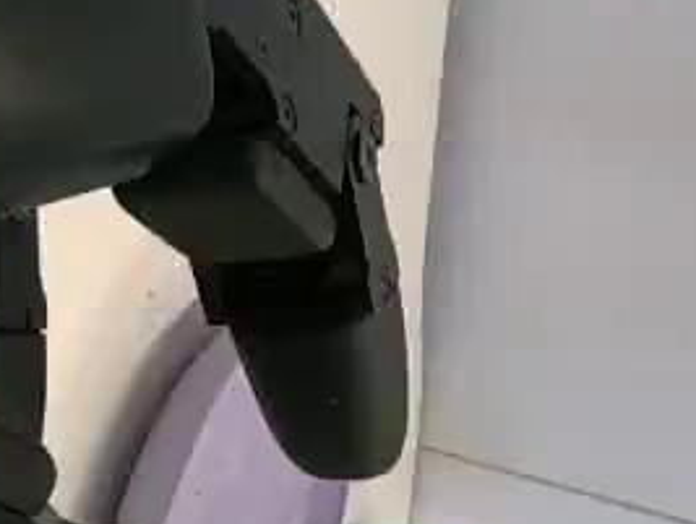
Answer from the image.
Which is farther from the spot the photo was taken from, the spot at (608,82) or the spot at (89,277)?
The farther one is the spot at (608,82).
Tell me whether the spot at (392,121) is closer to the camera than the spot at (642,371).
Yes
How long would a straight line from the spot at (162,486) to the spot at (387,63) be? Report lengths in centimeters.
About 29.0 centimetres, straight-line.
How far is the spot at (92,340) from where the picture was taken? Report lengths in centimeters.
The spot at (92,340) sits about 29.8 centimetres away.
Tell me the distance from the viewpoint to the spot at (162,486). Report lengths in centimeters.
I'd say 30.2 centimetres.
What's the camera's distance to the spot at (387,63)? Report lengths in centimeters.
Around 52.9 centimetres.
